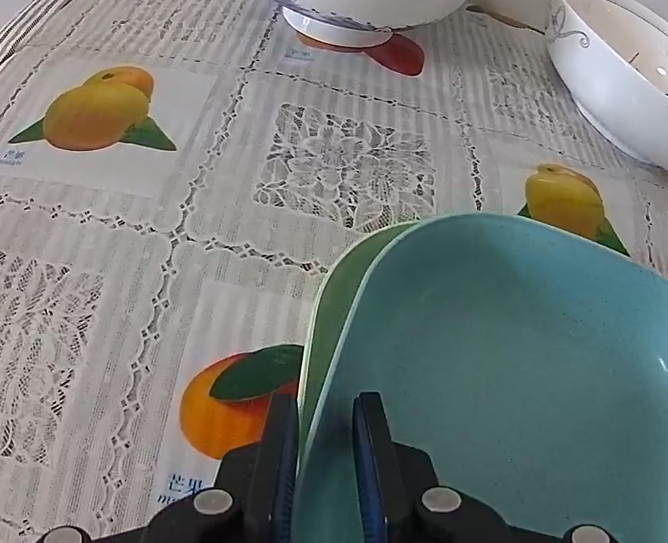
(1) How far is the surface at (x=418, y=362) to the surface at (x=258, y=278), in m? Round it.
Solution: 0.07
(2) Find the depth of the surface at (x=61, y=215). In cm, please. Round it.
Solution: 18
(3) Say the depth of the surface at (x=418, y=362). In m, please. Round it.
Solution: 0.14
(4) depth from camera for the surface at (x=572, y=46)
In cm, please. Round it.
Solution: 26
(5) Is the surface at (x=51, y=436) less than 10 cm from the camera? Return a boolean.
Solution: False
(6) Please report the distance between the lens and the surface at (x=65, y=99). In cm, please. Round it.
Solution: 22
